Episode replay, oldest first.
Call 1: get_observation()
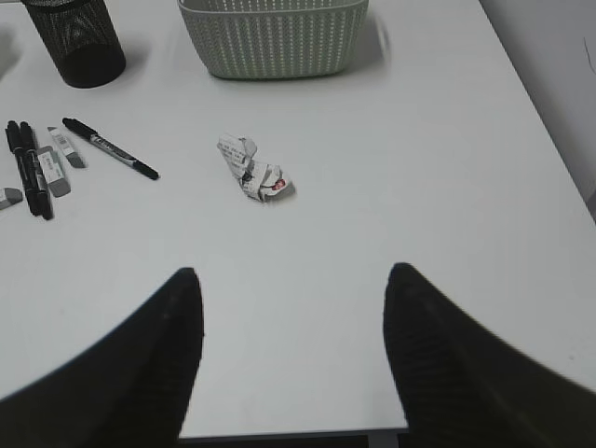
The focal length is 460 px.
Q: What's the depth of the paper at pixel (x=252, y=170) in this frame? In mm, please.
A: 422
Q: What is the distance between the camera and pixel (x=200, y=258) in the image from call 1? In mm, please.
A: 383
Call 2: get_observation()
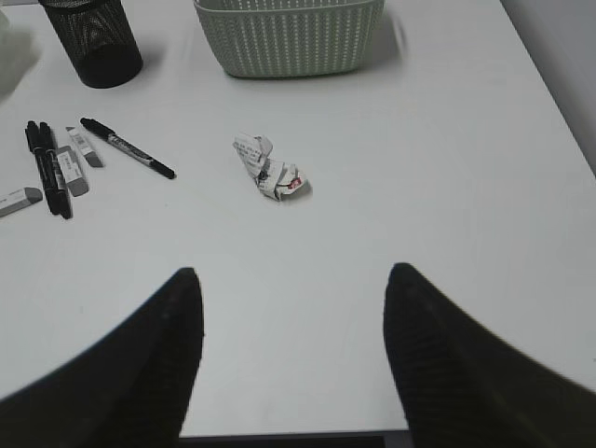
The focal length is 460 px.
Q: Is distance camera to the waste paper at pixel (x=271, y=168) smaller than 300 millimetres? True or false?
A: False.
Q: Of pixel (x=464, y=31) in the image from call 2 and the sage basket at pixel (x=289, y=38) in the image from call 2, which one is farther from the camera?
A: pixel (x=464, y=31) in the image from call 2
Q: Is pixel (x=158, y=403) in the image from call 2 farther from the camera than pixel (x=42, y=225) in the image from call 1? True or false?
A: False.
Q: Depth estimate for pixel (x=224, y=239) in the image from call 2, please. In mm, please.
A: 394
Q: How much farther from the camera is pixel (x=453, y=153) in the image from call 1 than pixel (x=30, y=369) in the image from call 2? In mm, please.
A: 110
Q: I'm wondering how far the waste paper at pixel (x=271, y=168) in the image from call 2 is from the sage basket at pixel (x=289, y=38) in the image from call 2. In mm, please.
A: 147
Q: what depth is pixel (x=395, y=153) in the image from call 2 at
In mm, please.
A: 444
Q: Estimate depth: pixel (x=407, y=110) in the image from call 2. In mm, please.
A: 480
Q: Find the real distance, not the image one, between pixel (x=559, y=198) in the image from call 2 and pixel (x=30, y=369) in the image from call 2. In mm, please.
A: 444
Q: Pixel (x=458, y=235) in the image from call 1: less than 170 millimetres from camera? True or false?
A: False.
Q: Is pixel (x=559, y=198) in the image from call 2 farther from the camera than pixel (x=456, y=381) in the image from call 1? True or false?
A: True.
